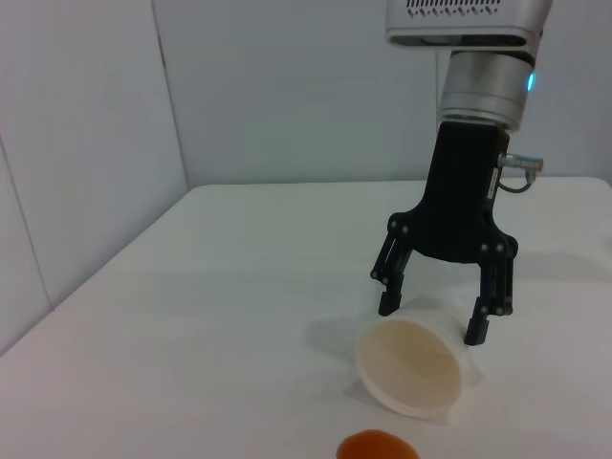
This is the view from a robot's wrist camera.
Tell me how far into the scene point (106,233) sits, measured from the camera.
696 millimetres

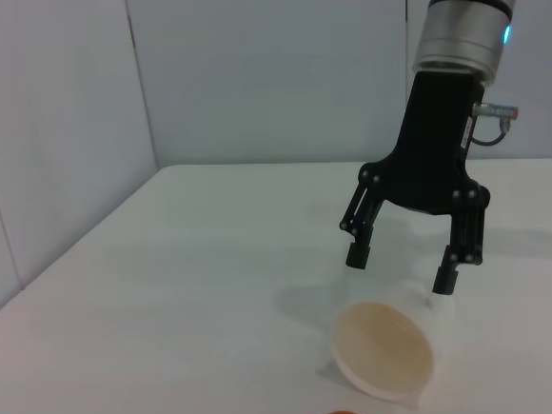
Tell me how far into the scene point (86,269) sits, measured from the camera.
605 millimetres

